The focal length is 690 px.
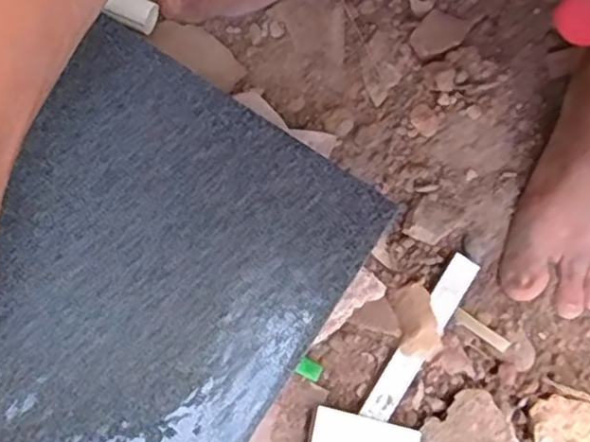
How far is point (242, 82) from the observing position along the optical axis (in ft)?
1.68

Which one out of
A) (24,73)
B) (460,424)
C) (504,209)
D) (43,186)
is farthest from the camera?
(504,209)

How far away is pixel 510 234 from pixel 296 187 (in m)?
0.19

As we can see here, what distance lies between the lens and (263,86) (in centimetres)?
51.3

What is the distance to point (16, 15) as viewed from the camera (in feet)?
0.91

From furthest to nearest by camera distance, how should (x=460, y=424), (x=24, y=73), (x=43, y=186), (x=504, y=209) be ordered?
(x=504, y=209), (x=460, y=424), (x=43, y=186), (x=24, y=73)

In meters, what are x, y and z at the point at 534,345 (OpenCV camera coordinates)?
(0.158, 0.085, 0.497)

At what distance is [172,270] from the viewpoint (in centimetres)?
36.8

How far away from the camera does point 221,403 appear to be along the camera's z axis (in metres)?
0.36

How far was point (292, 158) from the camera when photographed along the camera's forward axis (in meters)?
0.40

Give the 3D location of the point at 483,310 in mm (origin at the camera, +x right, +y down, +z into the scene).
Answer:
(124, 61, 493)

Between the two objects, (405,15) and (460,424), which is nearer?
(460,424)

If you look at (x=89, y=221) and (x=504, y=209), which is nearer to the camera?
(x=89, y=221)

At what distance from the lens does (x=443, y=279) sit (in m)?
0.49

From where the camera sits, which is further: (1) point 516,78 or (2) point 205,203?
(1) point 516,78

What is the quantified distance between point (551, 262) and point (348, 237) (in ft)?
0.62

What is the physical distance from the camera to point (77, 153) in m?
0.38

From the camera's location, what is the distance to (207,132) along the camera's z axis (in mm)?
395

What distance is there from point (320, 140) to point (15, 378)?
0.878ft

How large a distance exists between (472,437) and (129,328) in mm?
237

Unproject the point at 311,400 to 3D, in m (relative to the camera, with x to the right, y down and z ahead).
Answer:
(0.009, 0.119, 0.460)

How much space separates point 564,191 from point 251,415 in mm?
277

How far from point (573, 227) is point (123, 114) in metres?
0.32
